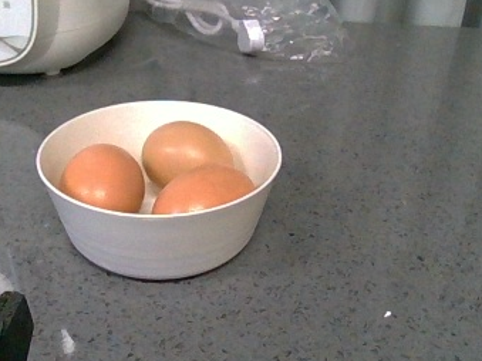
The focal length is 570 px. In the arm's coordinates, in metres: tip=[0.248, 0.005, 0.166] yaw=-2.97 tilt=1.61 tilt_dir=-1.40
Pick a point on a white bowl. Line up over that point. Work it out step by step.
White bowl: at (148, 246)
Where the gripper would land: below the image
Error right in the image ≈ -0.034 m
Error up in the image ≈ 0.126 m
Image right, in the arm's axes = (cos(yaw), sin(yaw)) = (cos(-2.97), sin(-2.97)) = (-0.985, -0.171)
Image up, in the arm's axes = (-sin(yaw), cos(yaw)) = (0.171, -0.985)
Move = error right × image right + error up × image up = -0.034 × (-0.985, -0.171) + 0.126 × (0.171, -0.985) = (0.055, -0.118) m
New position = tip + move = (0.248, 0.005) + (0.055, -0.118) = (0.303, -0.113) m
Length of the move = √(0.055² + (-0.118)²) = 0.130 m
Lined up to begin with (within 0.02 m)? 0.130 ≥ 0.02, so no
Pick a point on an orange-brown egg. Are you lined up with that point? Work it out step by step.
Orange-brown egg: at (179, 147)
Where the gripper would land: below the image
Error right in the image ≈ -0.023 m
Error up in the image ≈ 0.196 m
Image right, in the arm's axes = (cos(yaw), sin(yaw)) = (cos(-2.97), sin(-2.97)) = (-0.985, -0.171)
Image up, in the arm's axes = (-sin(yaw), cos(yaw)) = (0.171, -0.985)
Move = error right × image right + error up × image up = -0.023 × (-0.985, -0.171) + 0.196 × (0.171, -0.985) = (0.056, -0.189) m
New position = tip + move = (0.248, 0.005) + (0.056, -0.189) = (0.304, -0.184) m
Length of the move = √(0.056² + (-0.189)²) = 0.197 m
Lined up (within 0.02 m)? 0.197 ≥ 0.02, so no
